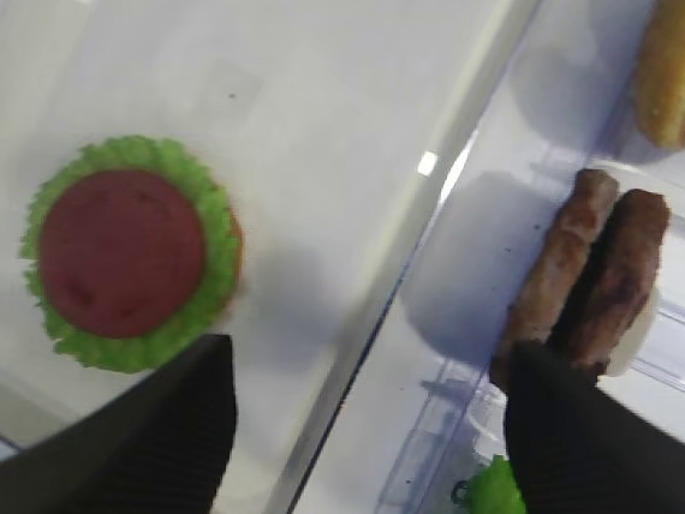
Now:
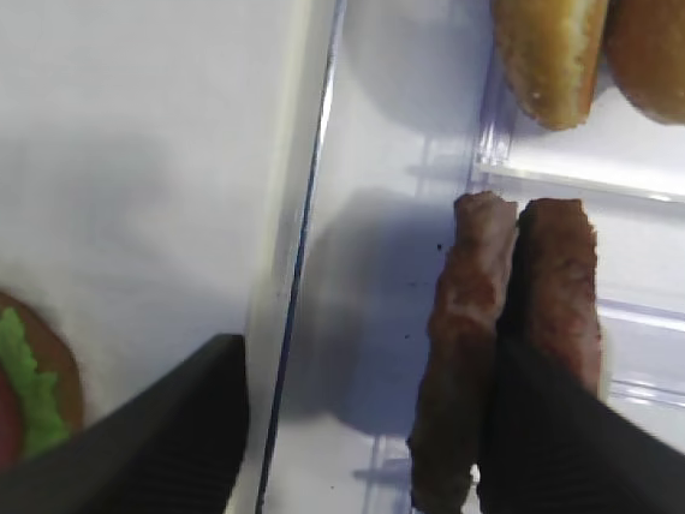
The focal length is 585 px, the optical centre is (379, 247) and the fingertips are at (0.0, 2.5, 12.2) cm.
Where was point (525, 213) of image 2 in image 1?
[624, 194]
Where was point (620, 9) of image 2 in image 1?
out of view
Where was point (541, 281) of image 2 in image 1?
[628, 228]
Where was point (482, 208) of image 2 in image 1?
[598, 176]
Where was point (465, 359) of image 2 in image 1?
[567, 256]
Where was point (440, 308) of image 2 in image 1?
[558, 223]
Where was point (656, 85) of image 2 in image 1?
out of view
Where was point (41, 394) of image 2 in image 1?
[223, 253]
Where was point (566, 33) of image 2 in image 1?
out of view
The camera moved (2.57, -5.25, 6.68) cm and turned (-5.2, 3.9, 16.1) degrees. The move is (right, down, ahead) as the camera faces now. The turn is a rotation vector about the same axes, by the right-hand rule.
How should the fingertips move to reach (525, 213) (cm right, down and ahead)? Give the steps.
Match in image 1: (624, 194)
Lens distortion: small
Without the rotation = (624, 194) rotated by (5.2, -3.9, -16.1) degrees = (551, 82)
Parallax in y = 82 - 213 = -131 px
Pixels from centre = 82 - 247 = -165 px
Depth = (focal length × move down - pixels from centre × move ahead) / parallax = (585 × (-5.25) - (-165) × 6.68) / (-131) = (-3071.25 - (-1102.2)) / (-131) = -1969.05 / (-131) = 15.0 cm
Right of the camera = (x - centre x) × depth / focal length = (525 - 379) × 15.0 / 585 = 3.7 cm
Down from the camera = (y - centre y) × depth / focal length = (213 - 247) × 15.0 / 585 = -0.9 cm
From the fingertips = (right, down, depth) - fingertips = (3.7, -0.9, 15.0) - (0.0, 2.5, 12.2) = (3.7, -3.4, 2.8) cm
If I closed now, would that point be between the fingertips? no
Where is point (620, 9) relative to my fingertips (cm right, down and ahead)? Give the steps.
Match in image 1: out of view, so can't triangulate
Depth by eye ≈ 14.9 cm
Right of the camera = (x - centre x) × depth / focal length = (620 - 379) × 14.9 / 585 = 6.1 cm
Down from the camera = (y - centre y) × depth / focal length = (9 - 247) × 14.9 / 585 = -6.1 cm
From the fingertips = (right, down, depth) - fingertips = (6.1, -6.1, 14.9) - (0.0, 2.5, 12.2) = (6.1, -8.6, 2.7) cm
If I closed now, would that point be between the fingertips? no
